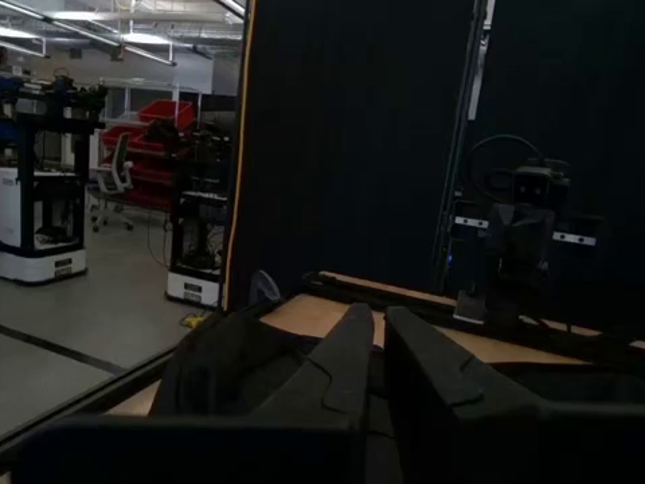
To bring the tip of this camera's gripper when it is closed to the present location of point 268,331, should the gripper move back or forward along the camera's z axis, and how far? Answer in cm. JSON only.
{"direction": "forward", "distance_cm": 29.1}

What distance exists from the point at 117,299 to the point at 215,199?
0.995 m

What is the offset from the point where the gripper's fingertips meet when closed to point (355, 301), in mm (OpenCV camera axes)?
(50, 91, 701)

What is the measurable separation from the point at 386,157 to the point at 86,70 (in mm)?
4798

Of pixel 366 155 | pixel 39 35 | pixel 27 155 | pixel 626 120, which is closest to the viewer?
pixel 626 120

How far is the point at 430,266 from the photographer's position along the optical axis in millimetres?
1395

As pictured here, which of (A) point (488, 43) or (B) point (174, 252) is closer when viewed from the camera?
(A) point (488, 43)

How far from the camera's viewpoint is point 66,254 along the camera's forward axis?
3234 mm

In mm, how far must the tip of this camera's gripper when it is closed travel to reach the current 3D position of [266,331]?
302

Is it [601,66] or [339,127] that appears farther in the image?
[339,127]

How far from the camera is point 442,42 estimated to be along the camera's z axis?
4.324 ft

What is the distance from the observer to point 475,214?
23.96 inches

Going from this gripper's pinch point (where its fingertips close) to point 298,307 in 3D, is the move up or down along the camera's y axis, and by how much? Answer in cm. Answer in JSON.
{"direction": "down", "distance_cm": 9.5}

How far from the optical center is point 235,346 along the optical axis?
338 mm

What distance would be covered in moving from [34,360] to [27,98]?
1.727m

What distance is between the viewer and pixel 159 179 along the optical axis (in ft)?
14.828

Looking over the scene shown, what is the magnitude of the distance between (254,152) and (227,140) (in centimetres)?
116.6

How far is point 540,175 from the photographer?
57.8 cm

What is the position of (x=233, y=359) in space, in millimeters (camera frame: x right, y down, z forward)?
(-67, 88, 326)

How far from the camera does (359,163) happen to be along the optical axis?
1.468 meters

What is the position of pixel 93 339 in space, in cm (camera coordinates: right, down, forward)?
(-124.2, 52.9, 235.3)

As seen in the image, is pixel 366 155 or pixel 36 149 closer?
pixel 366 155

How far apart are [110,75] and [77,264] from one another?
2.641 m

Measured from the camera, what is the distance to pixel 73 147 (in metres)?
3.255

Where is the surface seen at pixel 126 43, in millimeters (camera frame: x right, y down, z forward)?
(-2182, -2211, 4866)

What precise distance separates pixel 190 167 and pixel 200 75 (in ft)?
8.230

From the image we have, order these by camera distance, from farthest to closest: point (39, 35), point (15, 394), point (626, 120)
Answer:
1. point (39, 35)
2. point (15, 394)
3. point (626, 120)
